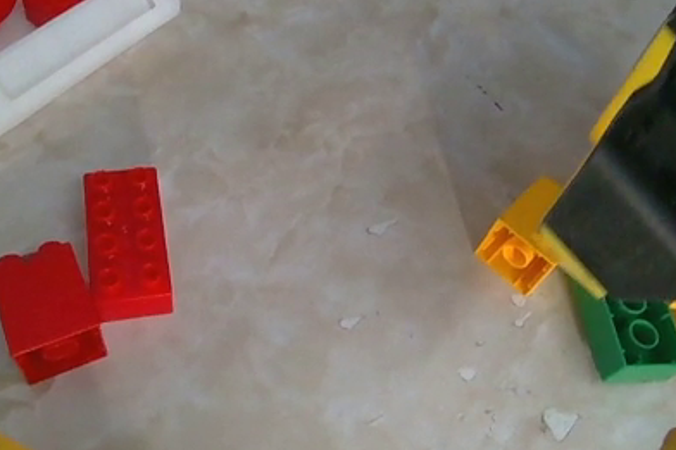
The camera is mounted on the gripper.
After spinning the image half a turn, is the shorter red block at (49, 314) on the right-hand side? Yes
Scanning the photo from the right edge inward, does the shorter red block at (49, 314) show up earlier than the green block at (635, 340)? No
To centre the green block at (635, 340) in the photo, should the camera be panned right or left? Right
